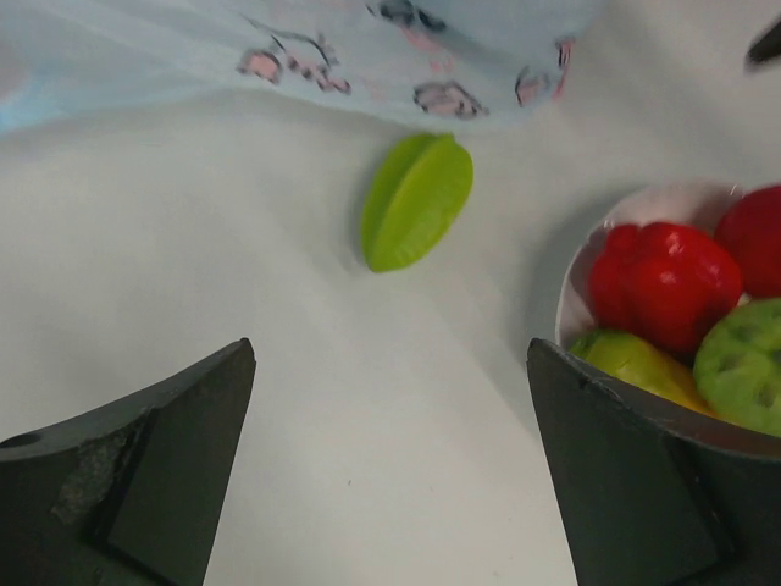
The approach-axis offset between the TCP and the bag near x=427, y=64 is 9.0 inches.
Distance from the fingertips to the red pepper near x=663, y=281: 7.1 inches.
Compared with the fingertips, the bag sits off to the side by 0.9 inches right.
